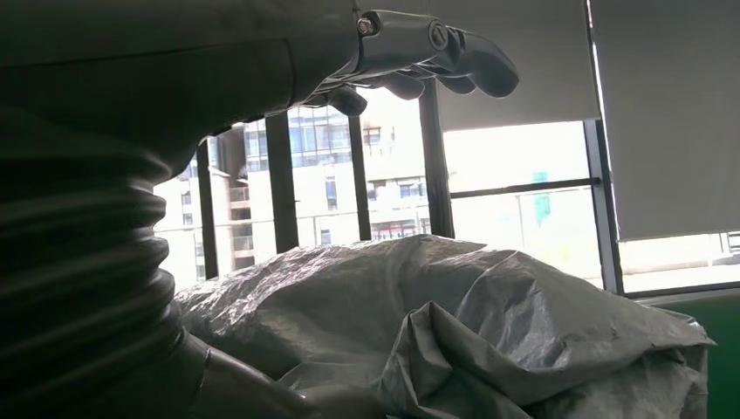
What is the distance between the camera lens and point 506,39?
1983 mm

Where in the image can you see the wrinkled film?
(437, 350)
